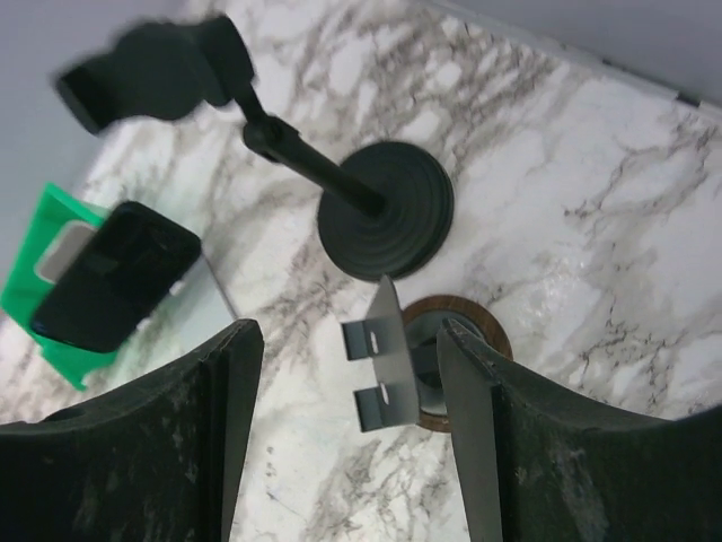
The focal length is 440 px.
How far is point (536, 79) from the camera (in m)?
0.312
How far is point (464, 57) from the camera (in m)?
0.342
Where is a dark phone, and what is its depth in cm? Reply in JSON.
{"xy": [129, 265], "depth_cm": 35.1}
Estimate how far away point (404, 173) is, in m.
0.329
